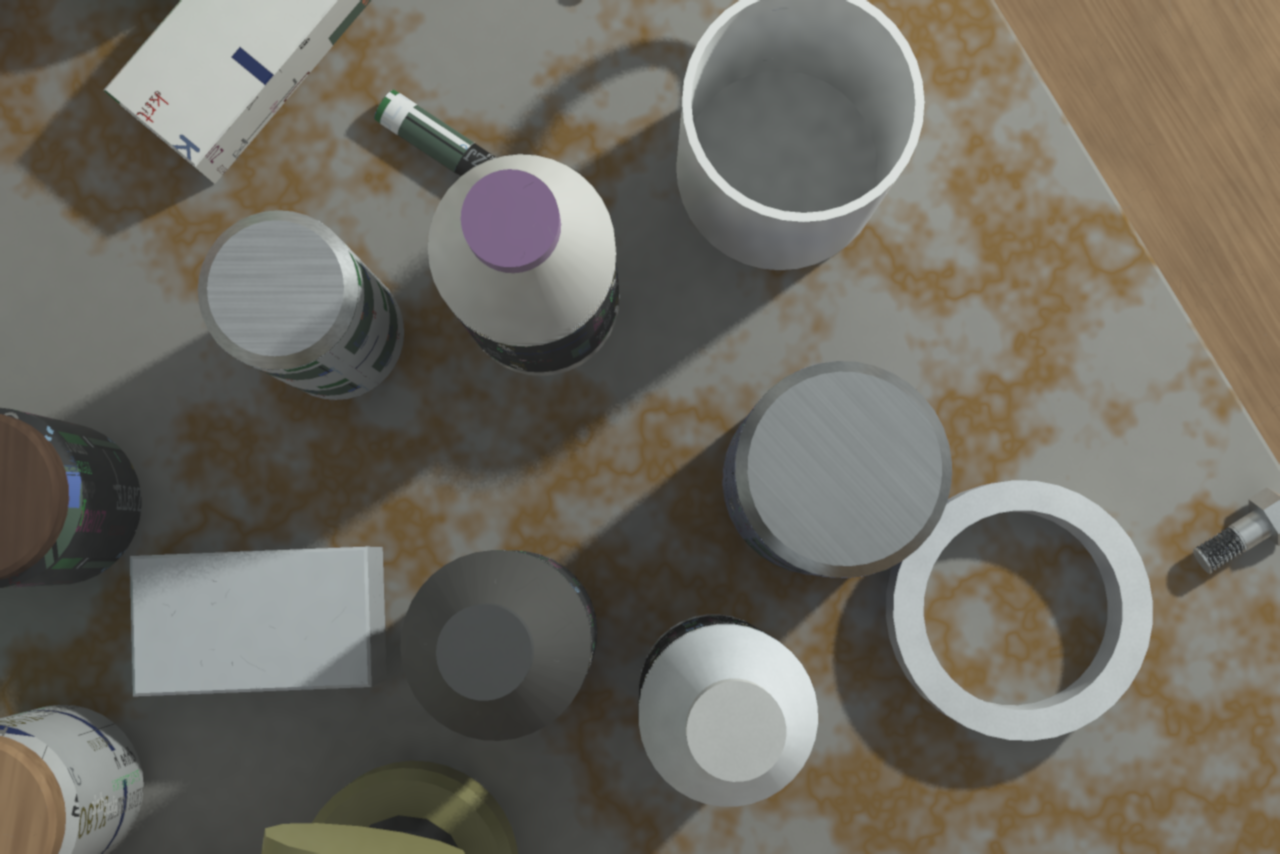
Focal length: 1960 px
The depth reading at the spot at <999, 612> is 77 cm.
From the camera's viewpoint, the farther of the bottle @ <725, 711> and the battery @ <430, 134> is the battery.
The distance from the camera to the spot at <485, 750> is 77 cm.
